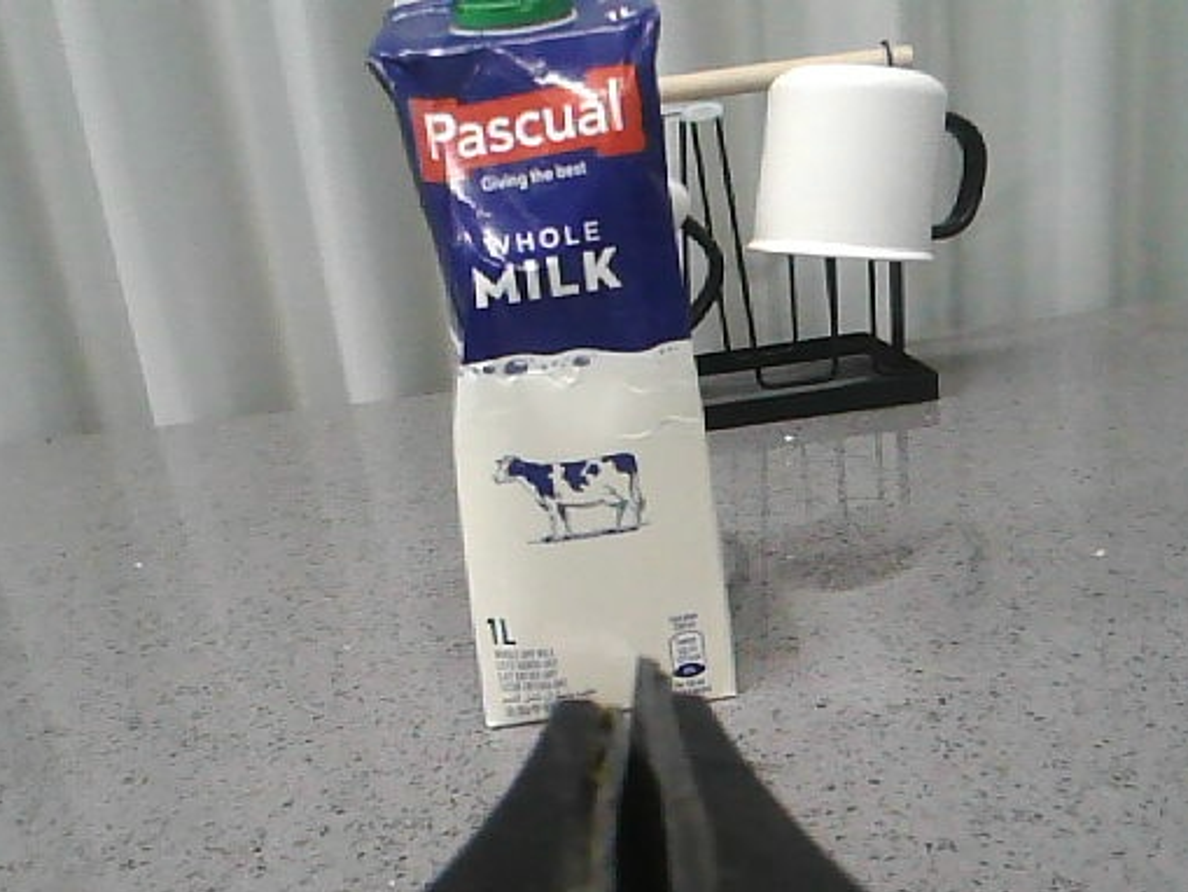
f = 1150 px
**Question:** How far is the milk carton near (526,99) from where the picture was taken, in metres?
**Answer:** 0.275 m

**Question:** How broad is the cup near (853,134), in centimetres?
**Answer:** 8.6 cm

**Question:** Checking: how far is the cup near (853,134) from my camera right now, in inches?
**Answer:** 21.2 in

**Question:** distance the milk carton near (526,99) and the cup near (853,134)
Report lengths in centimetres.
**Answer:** 30.5 cm

